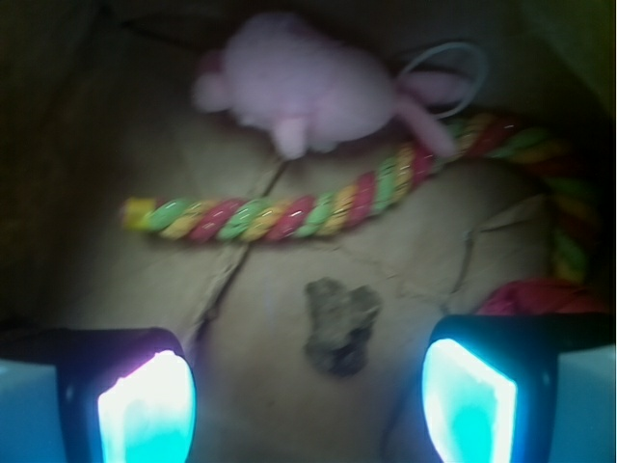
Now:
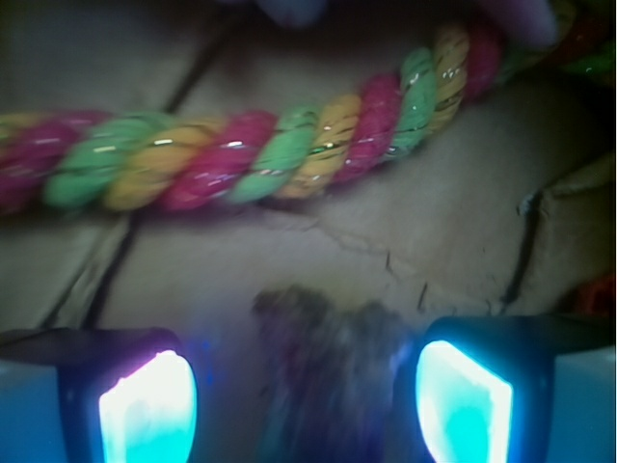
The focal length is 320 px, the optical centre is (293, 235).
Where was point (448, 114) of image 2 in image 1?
[403, 191]
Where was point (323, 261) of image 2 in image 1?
[342, 267]
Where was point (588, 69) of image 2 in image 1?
[496, 155]
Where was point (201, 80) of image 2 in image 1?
[281, 177]
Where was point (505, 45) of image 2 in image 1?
[432, 155]
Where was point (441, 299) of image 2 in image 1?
[412, 290]
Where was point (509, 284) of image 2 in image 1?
[456, 283]
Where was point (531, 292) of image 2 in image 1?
[471, 288]
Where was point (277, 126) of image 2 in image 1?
[316, 203]
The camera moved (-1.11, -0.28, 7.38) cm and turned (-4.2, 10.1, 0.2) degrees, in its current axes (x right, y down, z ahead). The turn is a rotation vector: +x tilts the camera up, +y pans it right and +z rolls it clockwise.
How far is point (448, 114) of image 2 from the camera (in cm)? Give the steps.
Match in image 1: (403, 191)
Lens distortion: small
With the camera's turn undone = (403, 191) rotated by (4.2, -10.1, -0.2) degrees = (344, 169)
Shift in x = 344 - 448 = -104 px
Pixels from centre = 344 - 293 = 51 px
Depth = (focal length * move right - pixels from centre * move ahead) / shift = (320 * (-1.11) - 51 * 7.38) / (-104) = (-355.2 - 376.38) / (-104) = -731.58 / (-104) = 7.0 cm
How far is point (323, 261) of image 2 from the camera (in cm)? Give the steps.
Match in image 1: (342, 267)
Lens distortion: small
With the camera's turn undone = (342, 267) rotated by (4.2, -10.1, -0.2) degrees = (285, 243)
Shift in x = 285 - 323 = -38 px
Pixels from centre = 285 - 293 = -8 px
Depth = (focal length * move right - pixels from centre * move ahead) / shift = (320 * (-1.11) - (-8) * 7.38) / (-38) = (-355.2 - (-59.04)) / (-38) = -296.16 / (-38) = 7.8 cm
